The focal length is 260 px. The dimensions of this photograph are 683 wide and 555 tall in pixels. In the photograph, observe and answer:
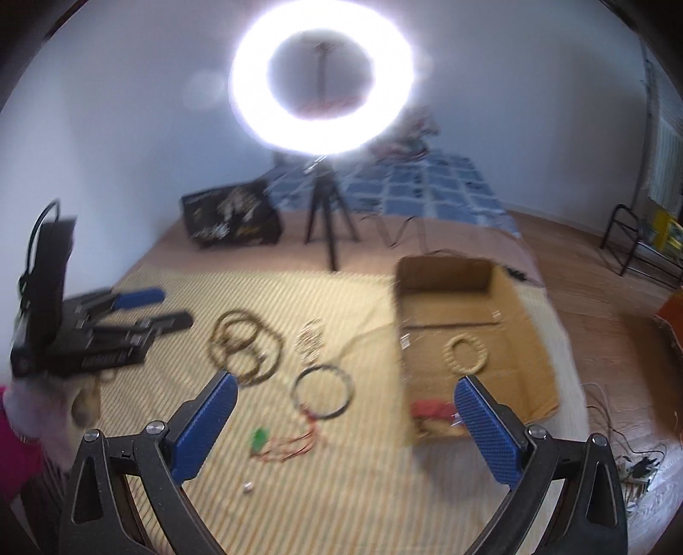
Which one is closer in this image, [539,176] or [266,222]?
[266,222]

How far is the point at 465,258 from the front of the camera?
14.43 inches

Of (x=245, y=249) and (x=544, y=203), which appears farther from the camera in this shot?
(x=544, y=203)

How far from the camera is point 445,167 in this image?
1.073 m

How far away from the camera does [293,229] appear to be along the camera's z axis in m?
0.605

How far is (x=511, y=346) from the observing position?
30.3 cm

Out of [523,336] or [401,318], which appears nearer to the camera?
[523,336]

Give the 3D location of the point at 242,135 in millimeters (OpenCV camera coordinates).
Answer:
(-417, -664, 885)

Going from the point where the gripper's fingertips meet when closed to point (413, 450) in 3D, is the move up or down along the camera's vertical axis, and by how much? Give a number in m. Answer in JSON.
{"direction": "down", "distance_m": 0.122}

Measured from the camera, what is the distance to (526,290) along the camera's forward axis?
15.41 inches

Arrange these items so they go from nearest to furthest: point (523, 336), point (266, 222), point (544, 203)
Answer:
point (523, 336), point (266, 222), point (544, 203)

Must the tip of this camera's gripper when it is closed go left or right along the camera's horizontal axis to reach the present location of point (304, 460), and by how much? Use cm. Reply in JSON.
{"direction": "left", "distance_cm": 4.1}

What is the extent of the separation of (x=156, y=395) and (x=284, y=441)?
0.664 feet

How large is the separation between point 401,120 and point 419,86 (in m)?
0.597

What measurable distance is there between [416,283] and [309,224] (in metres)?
0.250

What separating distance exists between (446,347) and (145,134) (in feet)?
2.841

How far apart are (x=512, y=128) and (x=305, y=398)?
1.761 metres

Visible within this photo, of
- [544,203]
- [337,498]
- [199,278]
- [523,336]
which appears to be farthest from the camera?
[544,203]

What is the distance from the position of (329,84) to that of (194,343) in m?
1.619

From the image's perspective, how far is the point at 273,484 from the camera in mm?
210

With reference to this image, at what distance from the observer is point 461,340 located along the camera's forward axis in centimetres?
32.5

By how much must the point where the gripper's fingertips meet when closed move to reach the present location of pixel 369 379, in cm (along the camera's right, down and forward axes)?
(2.9, 6.2, 17.1)

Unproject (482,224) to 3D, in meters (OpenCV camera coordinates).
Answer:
(0.368, -0.191, 0.611)

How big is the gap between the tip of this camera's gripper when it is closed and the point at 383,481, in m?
0.170

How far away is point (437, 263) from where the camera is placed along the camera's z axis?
1.234ft

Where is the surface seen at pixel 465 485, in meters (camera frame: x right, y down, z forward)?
(0.123, 0.190, 0.192)

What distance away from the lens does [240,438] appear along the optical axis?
247 mm
